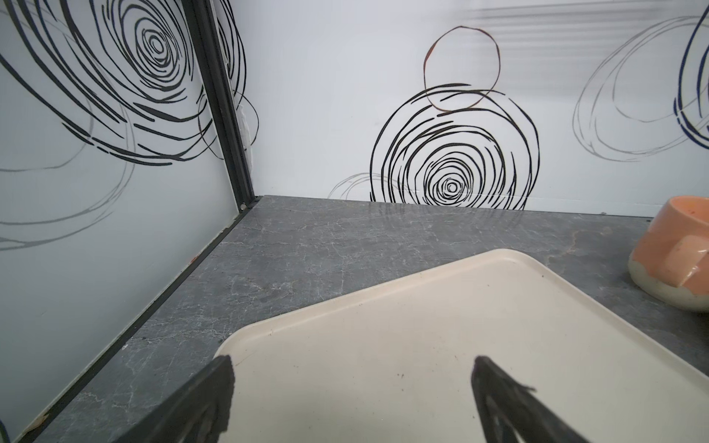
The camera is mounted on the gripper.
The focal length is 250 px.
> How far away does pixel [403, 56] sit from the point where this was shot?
Approx. 0.416 m.
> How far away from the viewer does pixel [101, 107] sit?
Approx. 0.279 m.
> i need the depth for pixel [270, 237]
Approx. 0.390 m.
